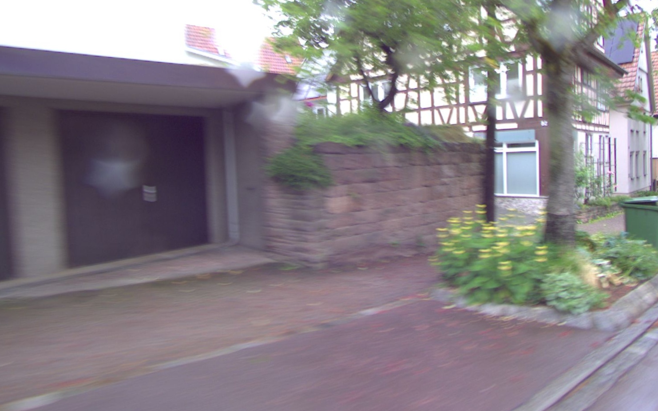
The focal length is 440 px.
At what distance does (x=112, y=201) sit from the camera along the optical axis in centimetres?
708

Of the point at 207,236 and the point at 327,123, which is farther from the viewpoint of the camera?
the point at 207,236

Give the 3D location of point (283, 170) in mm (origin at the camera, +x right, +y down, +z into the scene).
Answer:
(-693, -510, 6656)

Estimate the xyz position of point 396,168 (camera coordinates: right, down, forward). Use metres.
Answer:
(1.17, -0.60, 7.52)

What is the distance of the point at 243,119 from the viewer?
7.74m

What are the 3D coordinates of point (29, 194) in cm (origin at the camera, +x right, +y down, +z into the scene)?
(-425, -16, 635)

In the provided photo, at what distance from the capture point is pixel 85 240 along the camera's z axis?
6.86 m

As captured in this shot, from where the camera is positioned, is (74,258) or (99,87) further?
(74,258)

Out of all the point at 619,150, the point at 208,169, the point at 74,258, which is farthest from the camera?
the point at 619,150

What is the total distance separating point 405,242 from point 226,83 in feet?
12.8

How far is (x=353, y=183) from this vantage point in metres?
6.97

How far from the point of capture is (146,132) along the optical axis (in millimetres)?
7403

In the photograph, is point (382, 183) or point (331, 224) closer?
point (331, 224)

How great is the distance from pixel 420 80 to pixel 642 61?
23727mm

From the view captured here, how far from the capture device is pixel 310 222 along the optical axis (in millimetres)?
6497

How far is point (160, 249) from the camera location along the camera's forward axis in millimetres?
7678

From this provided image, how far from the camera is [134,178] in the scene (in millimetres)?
7312

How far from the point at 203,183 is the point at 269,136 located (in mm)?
1934

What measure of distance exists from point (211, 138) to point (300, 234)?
2938mm

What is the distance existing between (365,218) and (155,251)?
11.8 feet

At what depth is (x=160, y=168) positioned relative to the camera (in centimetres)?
763

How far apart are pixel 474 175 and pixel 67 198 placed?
23.8 ft

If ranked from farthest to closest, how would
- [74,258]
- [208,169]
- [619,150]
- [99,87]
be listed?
[619,150] > [208,169] > [74,258] > [99,87]
